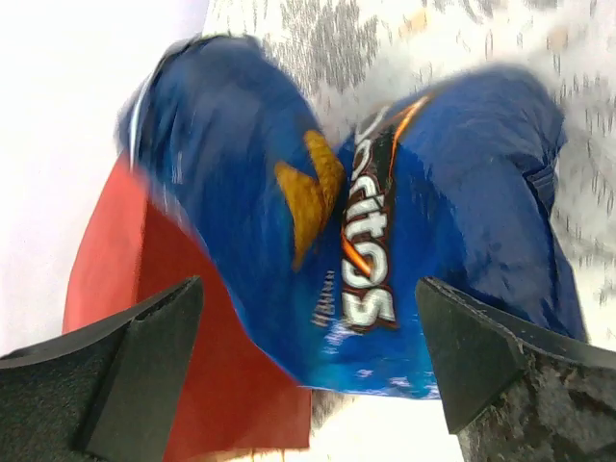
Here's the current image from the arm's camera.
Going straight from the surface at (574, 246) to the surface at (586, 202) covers 22 mm.
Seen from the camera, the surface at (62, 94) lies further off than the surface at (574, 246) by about 284 mm.
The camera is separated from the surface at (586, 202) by 178 mm.
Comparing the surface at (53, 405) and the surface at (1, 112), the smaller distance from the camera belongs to the surface at (53, 405).
